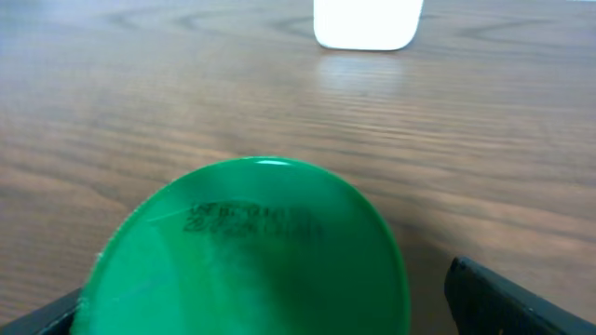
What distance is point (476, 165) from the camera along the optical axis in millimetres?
183

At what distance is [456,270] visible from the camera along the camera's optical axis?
0.089 meters

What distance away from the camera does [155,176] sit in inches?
7.34

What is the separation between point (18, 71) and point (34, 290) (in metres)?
0.236

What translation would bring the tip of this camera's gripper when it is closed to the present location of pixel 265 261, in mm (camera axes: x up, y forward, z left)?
(12, -25, 7)

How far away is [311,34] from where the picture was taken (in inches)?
11.73

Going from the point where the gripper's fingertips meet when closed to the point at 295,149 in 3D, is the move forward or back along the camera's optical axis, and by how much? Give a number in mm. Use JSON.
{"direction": "forward", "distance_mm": 102}

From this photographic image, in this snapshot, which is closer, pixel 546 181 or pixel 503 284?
pixel 503 284

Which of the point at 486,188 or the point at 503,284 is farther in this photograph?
the point at 486,188

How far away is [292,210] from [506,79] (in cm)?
24.7

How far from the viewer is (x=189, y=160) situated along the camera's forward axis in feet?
0.637

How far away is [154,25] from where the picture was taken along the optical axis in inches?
12.74

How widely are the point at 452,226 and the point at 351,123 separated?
0.307 ft

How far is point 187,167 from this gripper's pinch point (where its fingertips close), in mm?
123

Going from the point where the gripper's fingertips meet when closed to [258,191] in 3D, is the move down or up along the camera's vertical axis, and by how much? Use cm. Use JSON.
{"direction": "up", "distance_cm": 2.8}

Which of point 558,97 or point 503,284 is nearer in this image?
point 503,284

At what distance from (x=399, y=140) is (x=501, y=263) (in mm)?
90

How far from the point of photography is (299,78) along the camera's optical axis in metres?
0.249

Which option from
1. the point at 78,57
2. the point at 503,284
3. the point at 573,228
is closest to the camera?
the point at 503,284

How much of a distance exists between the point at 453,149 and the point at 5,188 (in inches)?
11.05

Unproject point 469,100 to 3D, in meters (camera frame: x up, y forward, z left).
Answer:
(0.051, 0.225, -0.127)

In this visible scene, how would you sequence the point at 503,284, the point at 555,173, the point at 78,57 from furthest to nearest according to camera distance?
1. the point at 78,57
2. the point at 555,173
3. the point at 503,284

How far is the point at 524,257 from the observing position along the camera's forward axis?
0.475 feet

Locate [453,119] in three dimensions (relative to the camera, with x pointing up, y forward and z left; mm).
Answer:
(34, 210, -107)

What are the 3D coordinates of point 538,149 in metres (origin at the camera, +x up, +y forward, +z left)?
(0.012, 0.190, -0.152)

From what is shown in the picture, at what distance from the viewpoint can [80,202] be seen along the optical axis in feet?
0.577

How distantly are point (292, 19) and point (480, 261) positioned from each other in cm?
28.7
